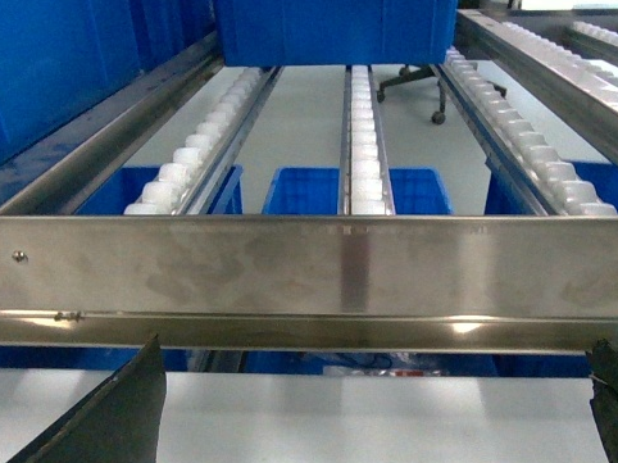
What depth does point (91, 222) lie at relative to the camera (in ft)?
0.91

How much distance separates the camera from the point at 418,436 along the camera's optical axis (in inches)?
14.10

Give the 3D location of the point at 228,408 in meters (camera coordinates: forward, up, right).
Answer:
(0.386, -0.135, -0.061)

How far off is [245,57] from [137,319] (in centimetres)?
53.3

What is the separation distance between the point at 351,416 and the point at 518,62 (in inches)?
21.84

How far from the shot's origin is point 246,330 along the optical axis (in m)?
0.31

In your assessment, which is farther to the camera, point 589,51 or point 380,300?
point 589,51

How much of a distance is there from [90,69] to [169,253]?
359 millimetres

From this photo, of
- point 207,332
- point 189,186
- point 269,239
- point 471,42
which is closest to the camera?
point 269,239

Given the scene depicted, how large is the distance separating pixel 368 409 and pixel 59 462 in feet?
1.10

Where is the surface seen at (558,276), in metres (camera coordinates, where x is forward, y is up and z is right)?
(0.275, -0.025, 0.136)

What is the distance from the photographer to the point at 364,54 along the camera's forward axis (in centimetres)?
74.0

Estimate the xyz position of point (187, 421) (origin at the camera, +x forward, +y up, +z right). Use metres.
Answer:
(0.378, -0.141, -0.090)

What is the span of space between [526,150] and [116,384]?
42.4 cm

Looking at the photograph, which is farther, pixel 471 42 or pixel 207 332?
pixel 471 42

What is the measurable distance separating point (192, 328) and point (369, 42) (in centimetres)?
54.8

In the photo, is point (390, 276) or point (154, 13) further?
point (154, 13)

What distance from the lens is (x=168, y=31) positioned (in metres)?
0.75

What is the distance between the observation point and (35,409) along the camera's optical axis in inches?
15.48

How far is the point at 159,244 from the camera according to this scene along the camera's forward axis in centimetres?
28.4

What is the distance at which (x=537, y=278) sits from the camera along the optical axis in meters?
0.28

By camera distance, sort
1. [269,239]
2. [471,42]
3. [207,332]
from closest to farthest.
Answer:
[269,239] → [207,332] → [471,42]

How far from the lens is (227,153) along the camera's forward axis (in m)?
0.52
